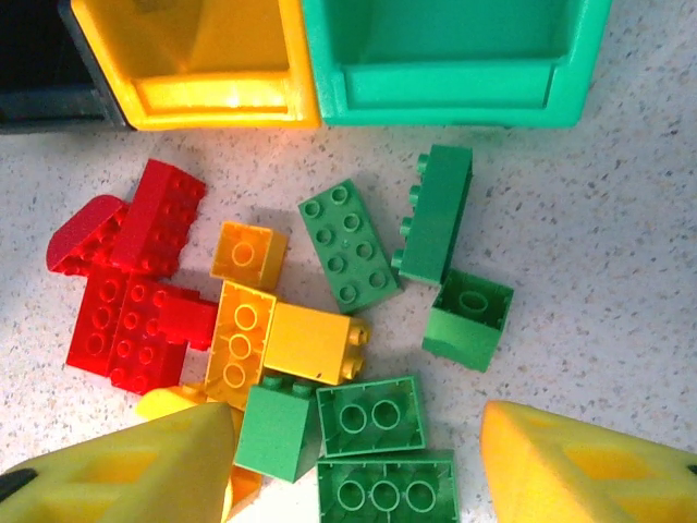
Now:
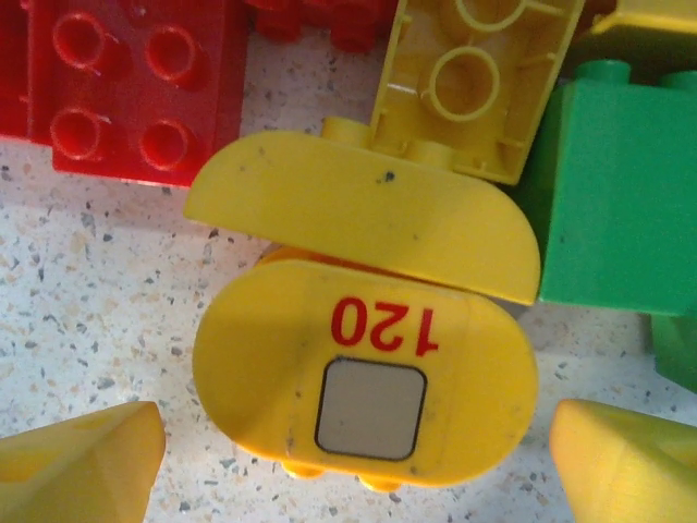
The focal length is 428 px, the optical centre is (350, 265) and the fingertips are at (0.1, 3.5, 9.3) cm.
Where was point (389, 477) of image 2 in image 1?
out of view
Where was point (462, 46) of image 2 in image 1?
[232, 363]
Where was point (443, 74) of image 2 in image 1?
[230, 370]
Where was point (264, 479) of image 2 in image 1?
out of view
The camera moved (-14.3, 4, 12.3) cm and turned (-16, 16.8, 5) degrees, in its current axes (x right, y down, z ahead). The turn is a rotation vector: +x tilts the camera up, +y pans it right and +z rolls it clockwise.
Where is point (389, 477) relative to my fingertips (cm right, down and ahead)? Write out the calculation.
In image 1: out of view, so can't triangulate
Depth by eye ≈ 8.0 cm
Right of the camera = (x - centre x) * depth / focal length = (389 - 350) * 8.0 / 428 = 0.7 cm
Down from the camera = (y - centre y) * depth / focal length = (477 - 265) * 8.0 / 428 = 4.0 cm
Offset = (right, down, depth) - fingertips = (0.7, 4.0, 8.0) - (0.1, 3.5, 9.3) = (0.6, 0.5, -1.3) cm
Between the fingers? yes
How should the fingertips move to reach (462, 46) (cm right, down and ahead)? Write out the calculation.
In image 1: (232, 363)
Lens distortion: small
Corrected for the turn = (232, 363) rotated by (16, -16.8, -5) degrees = (91, 263)
Parallax in x = 91 - 462 = -371 px
Pixels from centre = 91 - 350 = -259 px
Depth = (focal length * move right - pixels from centre * move ahead) / parallax = (428 * (-14.3) - (-259) * 12.3) / (-371) = (-6120.4 - (-3185.7)) / (-371) = -2934.7 / (-371) = 7.9 cm
Right of the camera = (x - centre x) * depth / focal length = (462 - 350) * 7.9 / 428 = 2.1 cm
Down from the camera = (y - centre y) * depth / focal length = (46 - 265) * 7.9 / 428 = -4.0 cm
Offset = (right, down, depth) - fingertips = (2.1, -4.0, 7.9) - (0.1, 3.5, 9.3) = (2.0, -7.5, -1.4) cm
Between the fingers? no
